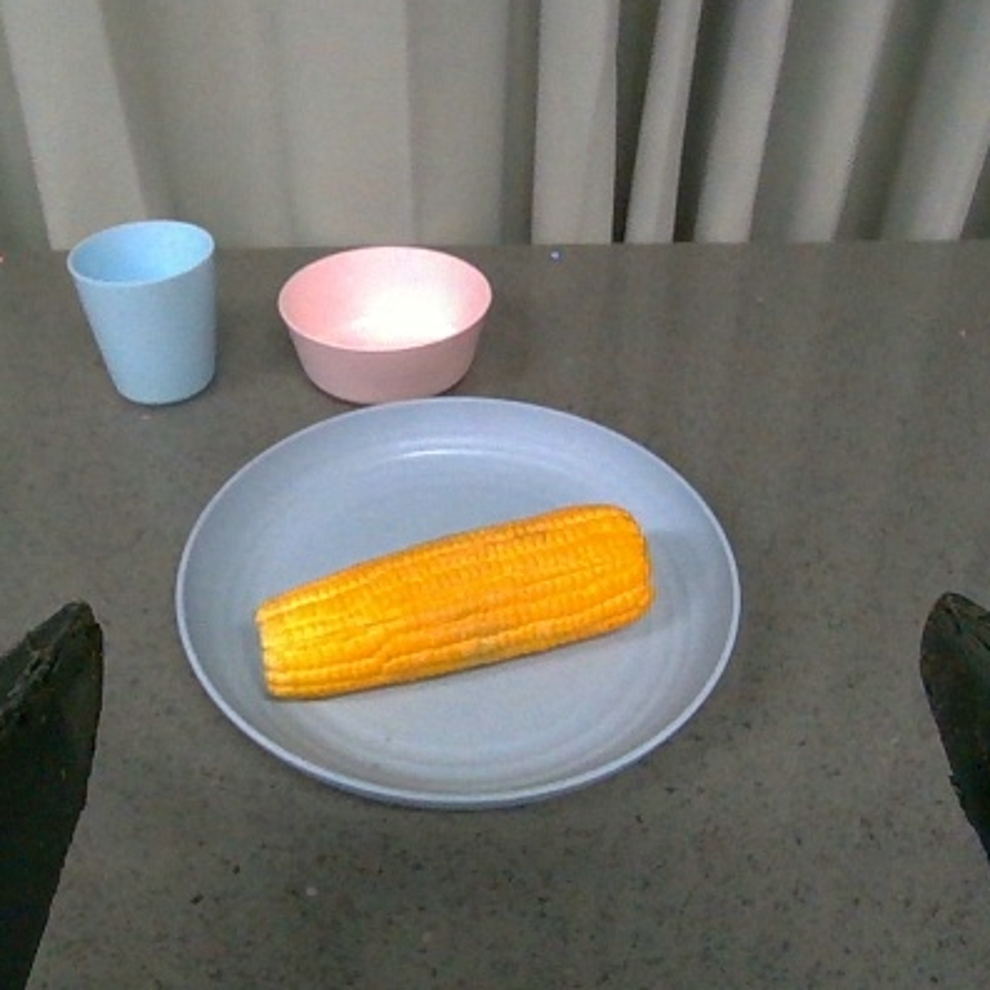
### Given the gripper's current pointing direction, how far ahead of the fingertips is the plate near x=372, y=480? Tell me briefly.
About 0.320 metres.

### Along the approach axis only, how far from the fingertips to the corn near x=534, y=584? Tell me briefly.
0.212 metres more.

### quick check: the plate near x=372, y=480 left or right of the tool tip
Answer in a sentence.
That's left.

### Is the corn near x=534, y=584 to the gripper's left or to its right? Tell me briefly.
Confirmed: right.

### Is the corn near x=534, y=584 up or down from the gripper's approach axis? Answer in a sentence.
For pointing at the corn near x=534, y=584, the required vertical shift in gripper coordinates is down.

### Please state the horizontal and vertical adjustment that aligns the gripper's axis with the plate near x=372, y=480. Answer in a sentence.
It's 0.035 metres to the left and 0.202 metres down.

